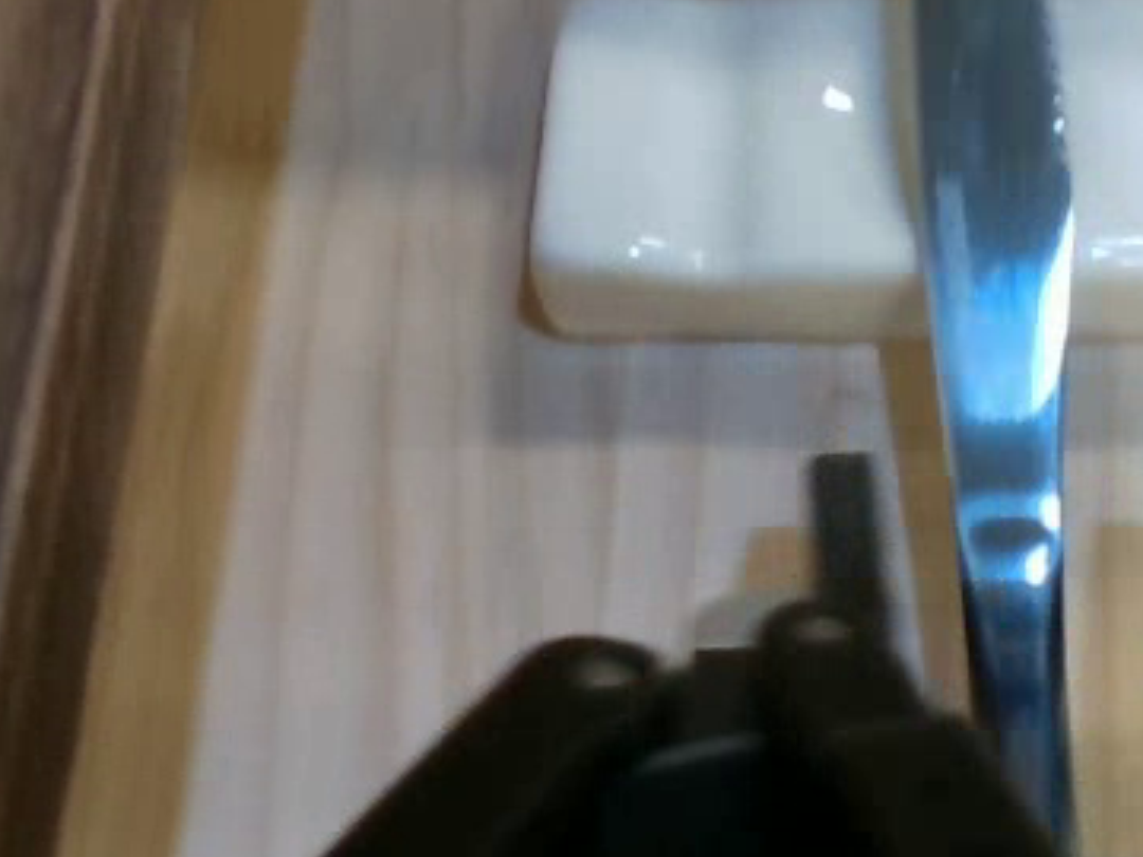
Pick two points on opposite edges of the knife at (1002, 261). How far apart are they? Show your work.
Physical size ≈ 1.6 cm
Endpoints: (924, 265), (1067, 258)
Size in the image = √((1067 − 924)² + (265 − 258)²) = 143 px
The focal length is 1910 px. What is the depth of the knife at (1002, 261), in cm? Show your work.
Distance from the camera = focal length × physical size ÷ size in the image = 1910 × 1.6 ÷ 143 = 21.4 cm
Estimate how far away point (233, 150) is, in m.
0.263
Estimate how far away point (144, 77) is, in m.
0.154
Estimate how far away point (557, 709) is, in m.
0.125
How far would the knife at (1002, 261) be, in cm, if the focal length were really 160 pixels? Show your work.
Distance from the camera = focal length × physical size ÷ size in the image = 160 × 1.6 ÷ 143 = 1.8 cm
